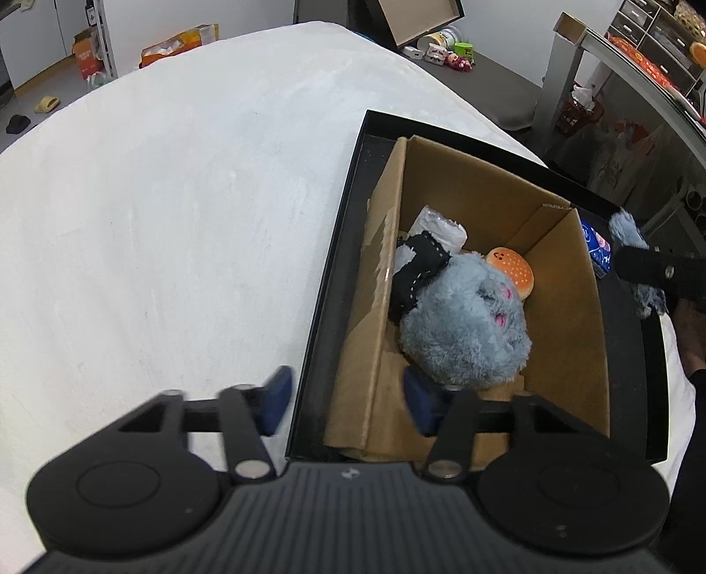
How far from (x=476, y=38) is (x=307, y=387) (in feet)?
3.42

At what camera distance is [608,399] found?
143mm

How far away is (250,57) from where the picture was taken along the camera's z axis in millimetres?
427

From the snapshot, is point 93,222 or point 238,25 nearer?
point 93,222

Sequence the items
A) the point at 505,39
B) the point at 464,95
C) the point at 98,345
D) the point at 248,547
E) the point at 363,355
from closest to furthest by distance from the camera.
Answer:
the point at 248,547
the point at 363,355
the point at 98,345
the point at 464,95
the point at 505,39

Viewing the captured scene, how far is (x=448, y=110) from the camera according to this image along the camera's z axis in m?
0.41

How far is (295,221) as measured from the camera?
10.91 inches

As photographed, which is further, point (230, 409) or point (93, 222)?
point (93, 222)

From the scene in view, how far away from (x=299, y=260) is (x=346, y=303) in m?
0.05

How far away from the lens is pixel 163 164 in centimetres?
29.2

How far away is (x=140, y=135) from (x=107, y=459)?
40.5 cm

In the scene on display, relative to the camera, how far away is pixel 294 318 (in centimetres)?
23.7

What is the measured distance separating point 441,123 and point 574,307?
31.7 centimetres

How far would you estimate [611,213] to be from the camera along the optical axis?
356 mm

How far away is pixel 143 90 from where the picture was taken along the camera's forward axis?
36.2 centimetres

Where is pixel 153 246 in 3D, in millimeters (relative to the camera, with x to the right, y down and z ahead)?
(-169, -42, 246)

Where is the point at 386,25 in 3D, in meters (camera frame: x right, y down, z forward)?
(0.081, -0.570, 0.519)

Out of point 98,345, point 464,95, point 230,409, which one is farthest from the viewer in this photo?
point 464,95

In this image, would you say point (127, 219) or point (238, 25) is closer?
point (127, 219)

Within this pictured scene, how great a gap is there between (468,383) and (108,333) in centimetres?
26.1

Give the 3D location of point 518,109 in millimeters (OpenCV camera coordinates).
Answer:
(359, -391, 544)

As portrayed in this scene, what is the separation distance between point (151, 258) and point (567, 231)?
13.46 inches

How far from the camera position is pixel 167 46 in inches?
32.51
